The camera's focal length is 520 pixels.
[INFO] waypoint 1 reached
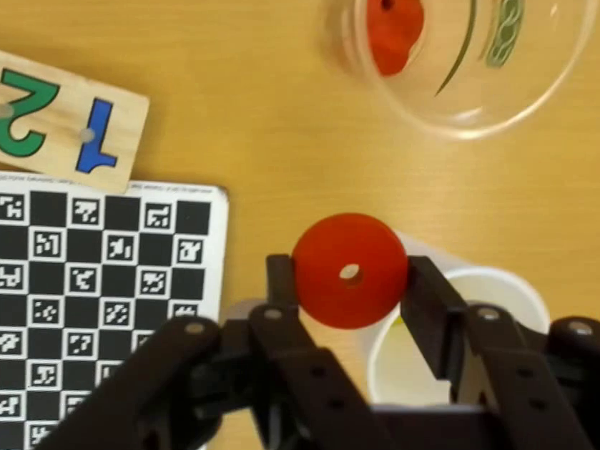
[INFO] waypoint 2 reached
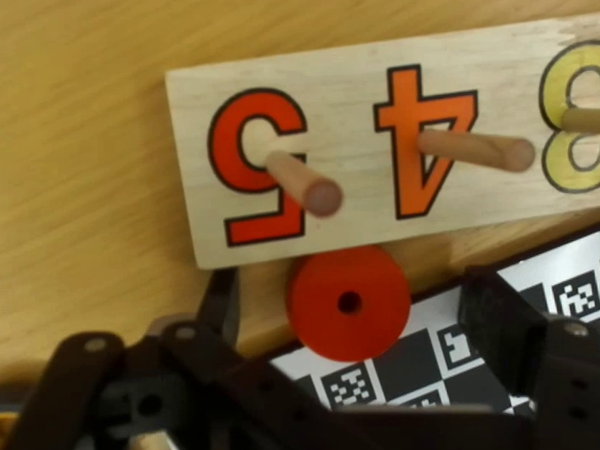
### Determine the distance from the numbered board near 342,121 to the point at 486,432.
7.9cm.

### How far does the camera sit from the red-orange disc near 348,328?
15.5cm.

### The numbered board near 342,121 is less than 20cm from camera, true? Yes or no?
Yes.

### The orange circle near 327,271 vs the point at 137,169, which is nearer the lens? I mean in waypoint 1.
The orange circle near 327,271.

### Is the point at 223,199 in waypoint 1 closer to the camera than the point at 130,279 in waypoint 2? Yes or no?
No.

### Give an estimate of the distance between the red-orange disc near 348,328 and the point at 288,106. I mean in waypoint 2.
6.6cm.

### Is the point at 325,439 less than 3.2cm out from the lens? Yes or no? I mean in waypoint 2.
No.

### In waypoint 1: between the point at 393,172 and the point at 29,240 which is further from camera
The point at 393,172.

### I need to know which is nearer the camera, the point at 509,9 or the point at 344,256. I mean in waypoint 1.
The point at 344,256.

